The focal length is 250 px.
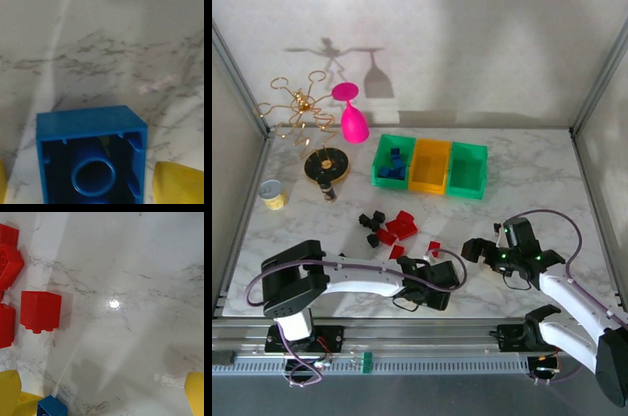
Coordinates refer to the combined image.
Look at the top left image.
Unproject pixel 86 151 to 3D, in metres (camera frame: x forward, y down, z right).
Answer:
(0.076, 0.015, -0.005)

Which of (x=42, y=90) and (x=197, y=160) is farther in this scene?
(x=197, y=160)

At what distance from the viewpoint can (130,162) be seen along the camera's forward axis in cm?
8.3

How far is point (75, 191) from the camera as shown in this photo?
0.275 feet

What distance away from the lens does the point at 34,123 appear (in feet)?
0.283

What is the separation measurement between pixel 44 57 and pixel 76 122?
2.4 centimetres

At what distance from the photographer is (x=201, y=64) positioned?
96 mm

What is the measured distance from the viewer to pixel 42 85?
0.272 ft

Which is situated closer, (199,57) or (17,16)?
(17,16)

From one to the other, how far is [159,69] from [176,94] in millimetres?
13

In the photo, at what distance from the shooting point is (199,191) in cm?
7.2

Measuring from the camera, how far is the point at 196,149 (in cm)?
10.7

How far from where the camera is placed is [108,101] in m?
0.091

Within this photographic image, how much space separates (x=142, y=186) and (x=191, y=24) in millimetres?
58

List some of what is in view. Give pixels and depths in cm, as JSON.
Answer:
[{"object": "blue lego", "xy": [90, 179], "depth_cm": 8.0}]

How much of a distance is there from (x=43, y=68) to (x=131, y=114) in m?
0.033

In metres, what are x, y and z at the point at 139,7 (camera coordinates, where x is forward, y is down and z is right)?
(0.083, -0.032, 0.012)
